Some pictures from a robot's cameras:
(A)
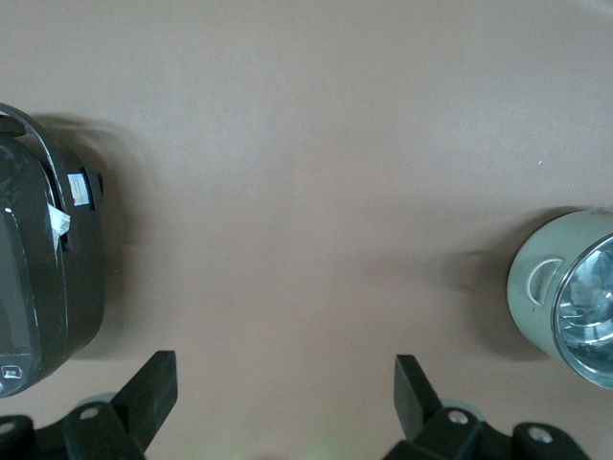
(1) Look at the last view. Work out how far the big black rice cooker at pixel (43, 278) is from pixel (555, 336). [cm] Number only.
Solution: 67.4
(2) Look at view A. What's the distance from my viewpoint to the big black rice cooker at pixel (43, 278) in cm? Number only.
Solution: 46.1
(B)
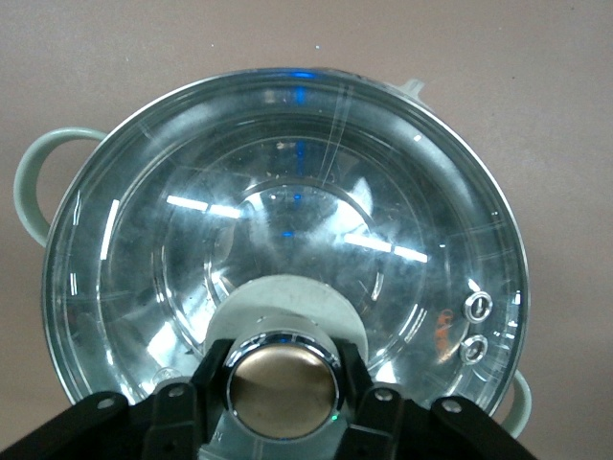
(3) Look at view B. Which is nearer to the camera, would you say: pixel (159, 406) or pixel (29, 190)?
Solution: pixel (159, 406)
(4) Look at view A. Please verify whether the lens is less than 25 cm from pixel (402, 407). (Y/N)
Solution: Y
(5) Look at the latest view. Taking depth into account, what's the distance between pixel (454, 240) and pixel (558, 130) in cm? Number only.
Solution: 18.7
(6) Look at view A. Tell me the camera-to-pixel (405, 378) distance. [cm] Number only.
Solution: 13.5
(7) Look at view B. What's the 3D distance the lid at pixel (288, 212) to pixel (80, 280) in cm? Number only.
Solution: 10.9
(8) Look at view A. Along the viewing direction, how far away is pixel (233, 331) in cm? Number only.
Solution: 64.4
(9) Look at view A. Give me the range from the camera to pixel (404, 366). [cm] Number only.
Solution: 14.7
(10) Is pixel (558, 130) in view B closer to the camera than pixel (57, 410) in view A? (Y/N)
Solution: Y
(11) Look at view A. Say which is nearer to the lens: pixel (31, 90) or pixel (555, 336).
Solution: pixel (555, 336)
